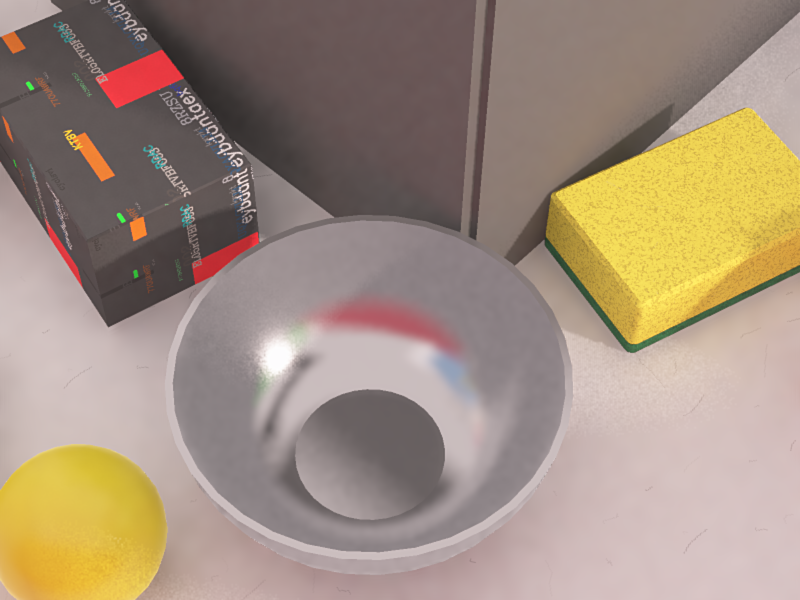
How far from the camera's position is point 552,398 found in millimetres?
621

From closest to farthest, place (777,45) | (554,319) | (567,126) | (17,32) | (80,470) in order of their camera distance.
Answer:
(80,470) < (554,319) < (567,126) < (17,32) < (777,45)

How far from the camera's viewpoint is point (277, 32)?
664 mm

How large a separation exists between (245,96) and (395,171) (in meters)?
0.097

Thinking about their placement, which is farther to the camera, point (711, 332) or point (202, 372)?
point (711, 332)

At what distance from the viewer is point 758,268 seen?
69.0 centimetres

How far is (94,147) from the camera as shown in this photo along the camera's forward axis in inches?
26.49

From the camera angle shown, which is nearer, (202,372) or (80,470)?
(80,470)

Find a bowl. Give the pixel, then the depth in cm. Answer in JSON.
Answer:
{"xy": [369, 392], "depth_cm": 67.2}

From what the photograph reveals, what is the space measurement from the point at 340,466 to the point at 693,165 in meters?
0.209

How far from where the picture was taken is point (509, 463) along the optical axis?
63.3 centimetres

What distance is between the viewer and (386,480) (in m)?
0.648

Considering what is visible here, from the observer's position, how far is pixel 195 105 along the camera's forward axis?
687 millimetres

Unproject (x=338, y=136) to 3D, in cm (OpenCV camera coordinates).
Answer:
(-2.7, -7.1, 68.2)

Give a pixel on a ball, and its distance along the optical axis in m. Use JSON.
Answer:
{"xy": [80, 526], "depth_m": 0.568}

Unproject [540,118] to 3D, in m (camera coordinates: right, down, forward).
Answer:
(0.057, -0.074, 0.642)

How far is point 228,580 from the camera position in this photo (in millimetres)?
626

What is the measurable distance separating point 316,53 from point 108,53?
110 mm

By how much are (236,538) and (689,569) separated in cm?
18.2
